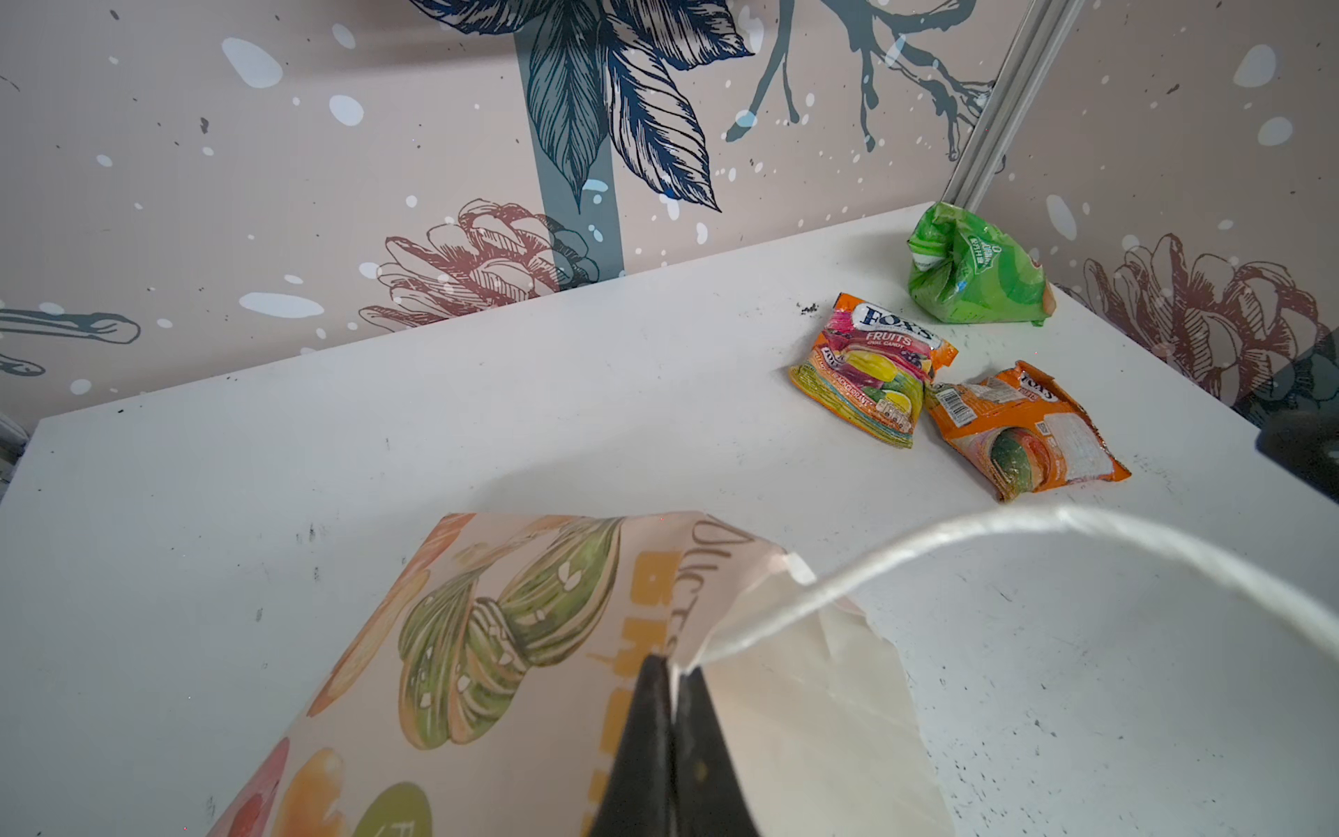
Q: Say the depth of the multicoloured packet located at 876,358.
A: 47.1 centimetres
Q: what's the real distance the green packet located at 978,280 to the multicoloured packet located at 876,358
A: 15.3 centimetres
Q: Looking at the picture, what's the actual width of the multicoloured packet located at 876,358?
A: 11.5 centimetres
Q: Tell me the distance from the camera to the green packet located at 978,280.
A: 50.4 centimetres
